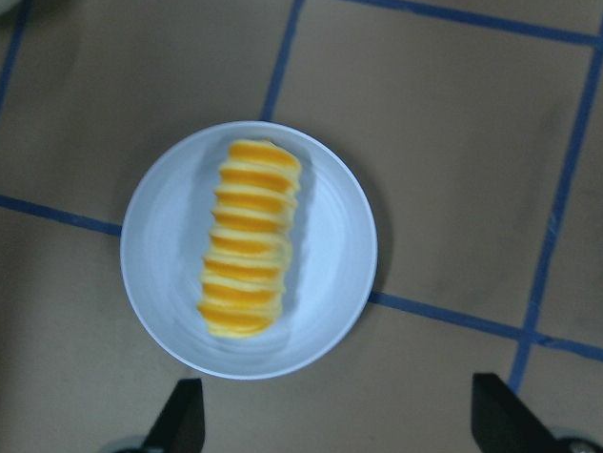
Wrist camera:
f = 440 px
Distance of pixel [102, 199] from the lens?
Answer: It's 38 cm away.
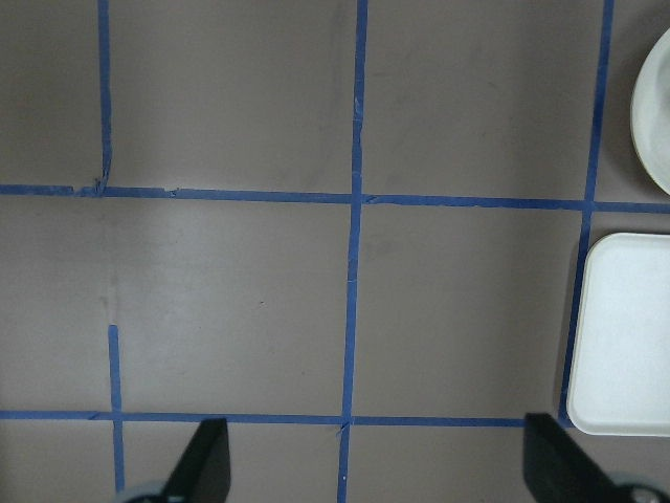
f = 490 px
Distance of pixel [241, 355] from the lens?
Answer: It's 51 cm away.
